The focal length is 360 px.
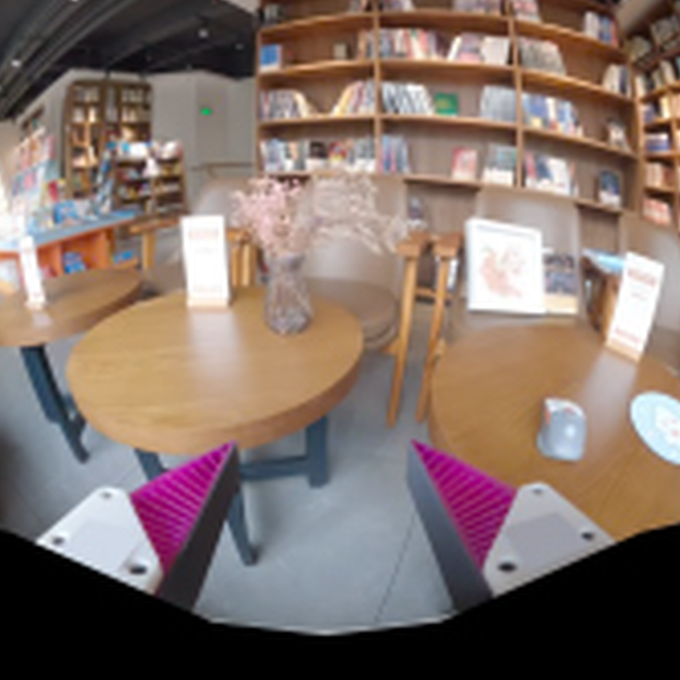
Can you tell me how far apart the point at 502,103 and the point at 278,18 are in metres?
1.56

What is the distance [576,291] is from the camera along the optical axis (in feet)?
3.41

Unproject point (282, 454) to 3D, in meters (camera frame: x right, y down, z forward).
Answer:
(-0.179, 0.369, 1.099)

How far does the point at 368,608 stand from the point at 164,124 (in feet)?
21.18

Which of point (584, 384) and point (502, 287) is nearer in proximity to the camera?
point (584, 384)

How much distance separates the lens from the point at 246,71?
13.735ft

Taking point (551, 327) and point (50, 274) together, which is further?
point (50, 274)

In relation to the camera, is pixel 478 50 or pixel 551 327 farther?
pixel 478 50

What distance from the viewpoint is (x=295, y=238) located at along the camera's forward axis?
59.4 cm

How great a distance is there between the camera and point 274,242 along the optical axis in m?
0.60

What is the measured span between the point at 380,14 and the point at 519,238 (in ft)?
5.41

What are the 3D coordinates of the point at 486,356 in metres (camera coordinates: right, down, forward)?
(0.268, 0.033, 0.614)

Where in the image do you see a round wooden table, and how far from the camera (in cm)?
(217, 376), 52.9 cm

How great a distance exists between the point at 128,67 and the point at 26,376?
4.79m

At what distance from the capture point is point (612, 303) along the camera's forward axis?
0.85 metres

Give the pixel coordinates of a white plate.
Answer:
(669, 429)

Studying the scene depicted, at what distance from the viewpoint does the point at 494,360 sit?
0.60 m

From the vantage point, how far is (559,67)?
127.0cm

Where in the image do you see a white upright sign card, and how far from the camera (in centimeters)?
(205,258), 76.3 centimeters

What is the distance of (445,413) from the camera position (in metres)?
0.47
